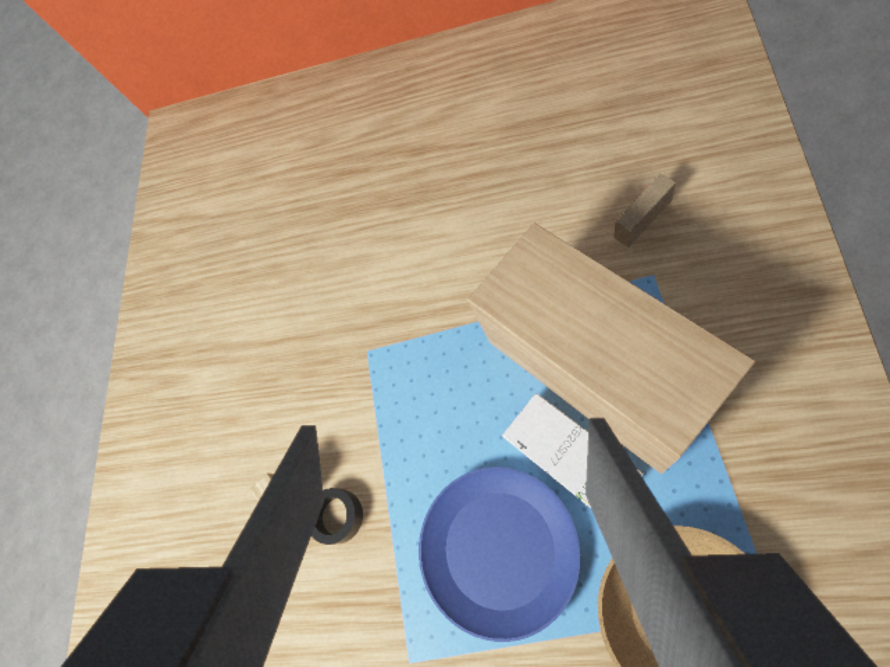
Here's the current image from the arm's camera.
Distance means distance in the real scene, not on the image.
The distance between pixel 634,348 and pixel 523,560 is 20 cm.
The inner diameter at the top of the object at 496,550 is 13 cm.
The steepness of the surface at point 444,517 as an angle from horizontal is 33°.
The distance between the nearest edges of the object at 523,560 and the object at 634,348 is 7 cm.
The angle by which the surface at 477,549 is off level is 0°.
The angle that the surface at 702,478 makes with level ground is 0°.
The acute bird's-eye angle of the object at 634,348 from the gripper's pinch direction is 44°.
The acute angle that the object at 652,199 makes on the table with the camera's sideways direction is 45°.
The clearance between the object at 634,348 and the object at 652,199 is 7 cm.
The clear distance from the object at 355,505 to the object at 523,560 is 6 cm.
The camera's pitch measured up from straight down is 24°.
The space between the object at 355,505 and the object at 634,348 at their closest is 19 cm.
